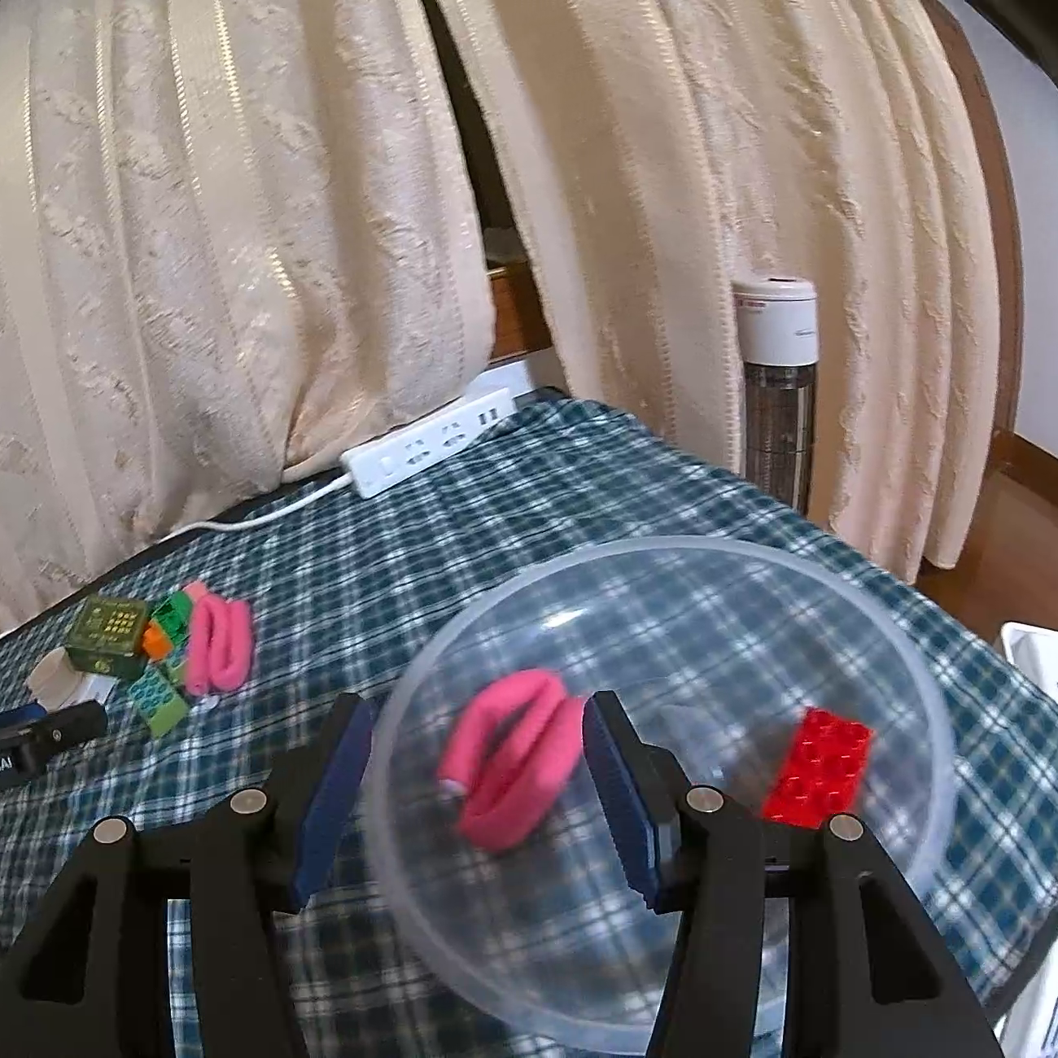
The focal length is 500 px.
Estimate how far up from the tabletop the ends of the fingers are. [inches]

The tool tip's height over the tabletop is 3.2in.

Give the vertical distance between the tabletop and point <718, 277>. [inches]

Point <718, 277> is 5.0in above the tabletop.

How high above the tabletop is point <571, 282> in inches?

Measured up from the tabletop, point <571, 282> is at 5.1in.

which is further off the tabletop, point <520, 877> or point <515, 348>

Of point <520, 877> and point <515, 348>, point <515, 348> is higher.

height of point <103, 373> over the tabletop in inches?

Point <103, 373> is 9.1in above the tabletop.

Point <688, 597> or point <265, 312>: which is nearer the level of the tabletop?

Of point <688, 597> and point <265, 312>, point <688, 597> is lower.

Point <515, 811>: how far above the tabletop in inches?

Point <515, 811> is 0.8in above the tabletop.

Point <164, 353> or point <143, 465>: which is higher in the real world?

The one that's higher is point <164, 353>.

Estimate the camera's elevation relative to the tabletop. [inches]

The camera is 7.2in above the tabletop.

